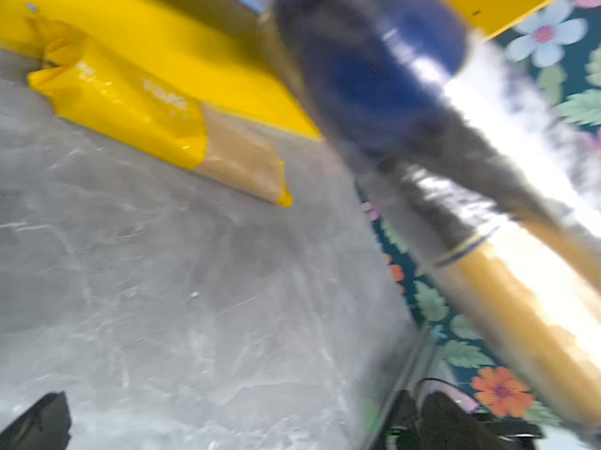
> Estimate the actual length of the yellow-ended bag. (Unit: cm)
29.3 cm
